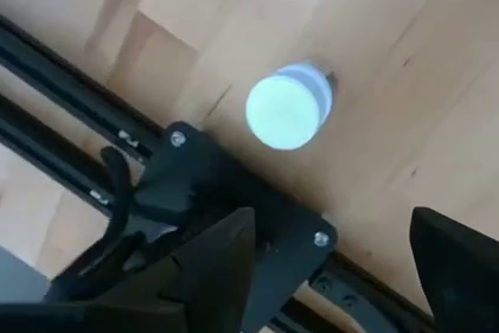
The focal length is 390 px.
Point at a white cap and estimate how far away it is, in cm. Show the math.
Pixel: (288, 104)
Opposite edges: (264, 79), (315, 131)
Apparent span = √((315 - 264)² + (131 - 79)²) = 73 px
Real span ≈ 3.2 cm
Depth = focal length · real span / apparent span = 390 · 3.2 / 73 = 17.1 cm
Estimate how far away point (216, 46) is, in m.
0.234
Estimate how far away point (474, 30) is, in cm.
20.2
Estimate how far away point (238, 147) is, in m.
0.255
